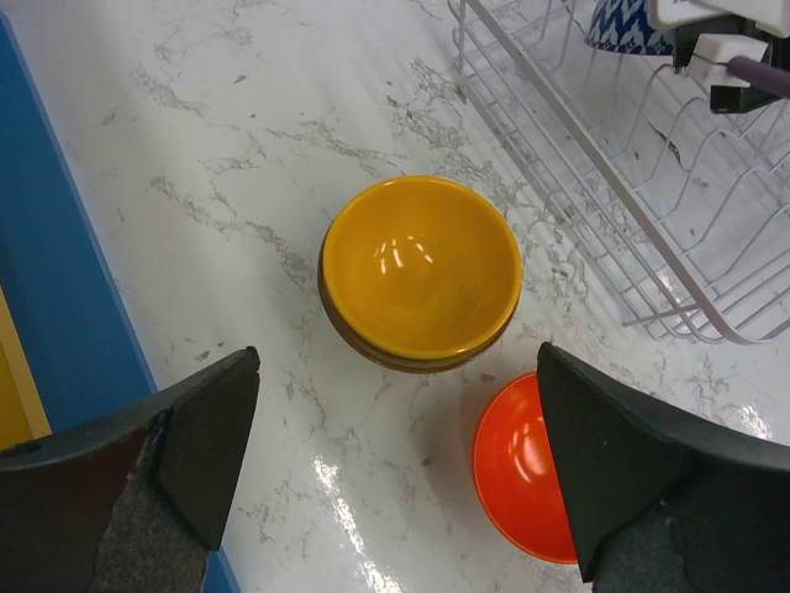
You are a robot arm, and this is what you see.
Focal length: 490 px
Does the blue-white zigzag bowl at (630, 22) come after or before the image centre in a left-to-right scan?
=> after
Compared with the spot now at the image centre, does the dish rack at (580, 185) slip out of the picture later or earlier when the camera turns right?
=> later
